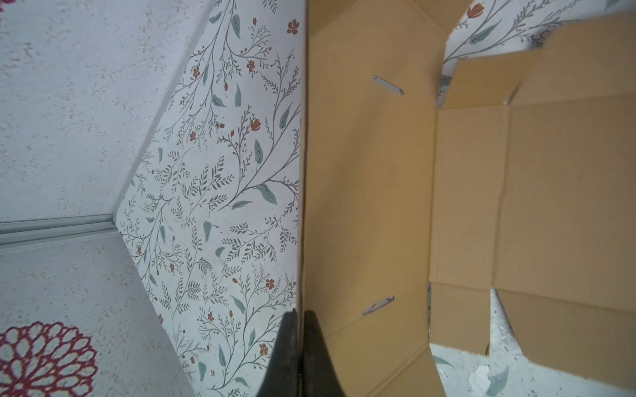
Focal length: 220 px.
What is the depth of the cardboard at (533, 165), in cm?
15.8
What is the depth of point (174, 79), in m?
0.375
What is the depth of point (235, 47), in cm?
30.2
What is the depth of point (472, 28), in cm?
18.3
